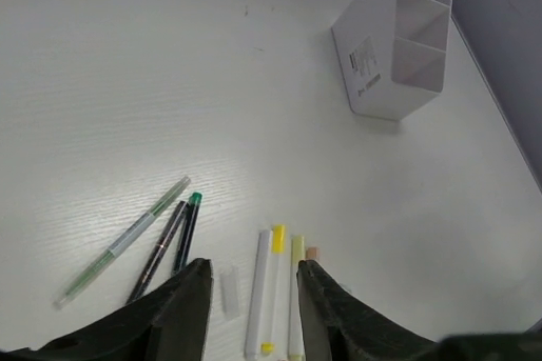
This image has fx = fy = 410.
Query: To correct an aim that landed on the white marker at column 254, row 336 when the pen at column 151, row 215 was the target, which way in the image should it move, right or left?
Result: left
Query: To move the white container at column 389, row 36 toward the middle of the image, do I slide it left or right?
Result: left
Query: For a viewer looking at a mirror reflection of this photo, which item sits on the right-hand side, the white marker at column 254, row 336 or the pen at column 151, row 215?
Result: the pen
